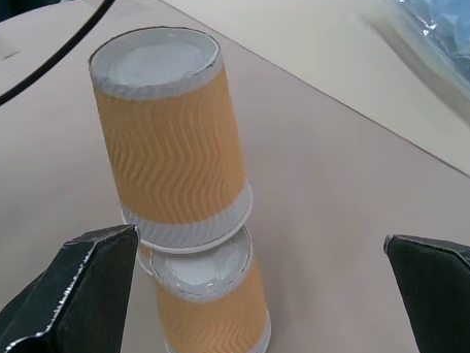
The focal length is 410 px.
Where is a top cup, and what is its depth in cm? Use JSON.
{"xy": [172, 136], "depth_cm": 14.8}
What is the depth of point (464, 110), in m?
0.41
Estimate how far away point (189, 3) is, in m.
0.62
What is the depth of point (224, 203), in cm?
17.6
